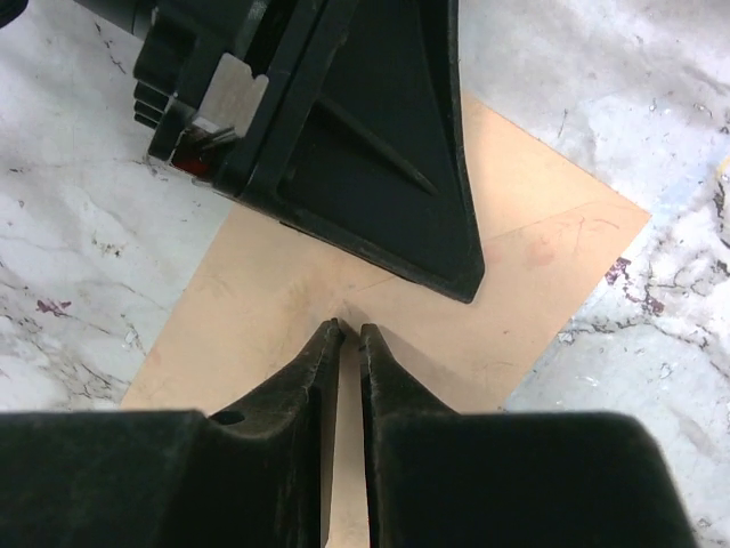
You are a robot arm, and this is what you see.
The distance from the camera to the flat peach-tan envelope located at column 548, row 263 is 14.1 cm.
The z-distance from the camera to the surface at column 108, row 188 is 15.8 cm.
In this image, the depth of the surface at column 578, row 215 is roughly 13.8 cm.
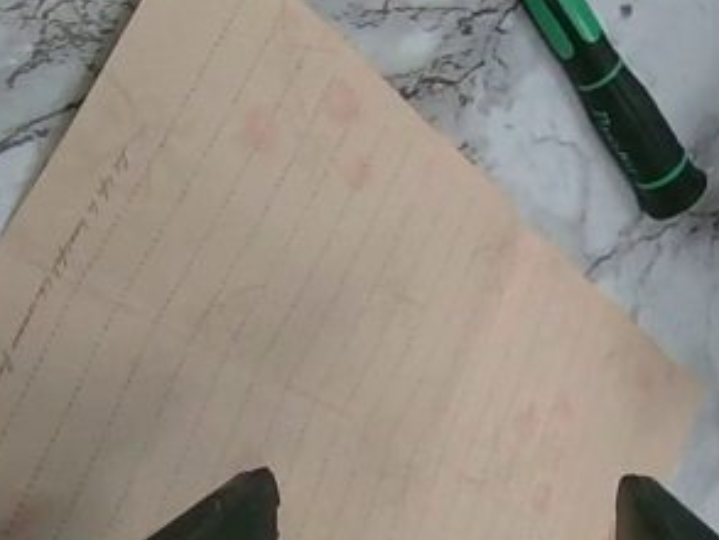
The distance from the camera to the surface at column 42, row 209 is 17.5 cm.
The z-distance from the camera to the surface at column 536, row 514 is 25.5 cm.
In this image, the depth of the surface at column 509, row 393 is roughly 24.7 cm.
